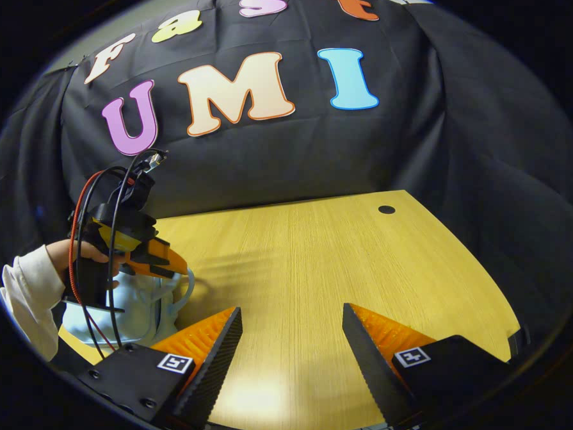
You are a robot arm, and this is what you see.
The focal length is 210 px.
- Camera distance of the spot at pixel (401, 148)?
- Maybe 631 mm.
- Which is the far one, the spot at pixel (189, 175) or the spot at pixel (223, 76)?
- The more distant is the spot at pixel (189, 175).
- What's the camera's distance to the spot at pixel (201, 327)?
- The camera is 106 mm from the spot at pixel (201, 327).
- Work out how far the spot at pixel (326, 164) is from the camera's viewpoint.
- Roughly 676 mm.
- Tell me the distance from the viewpoint to the spot at pixel (182, 105).
- Close to 538 mm.
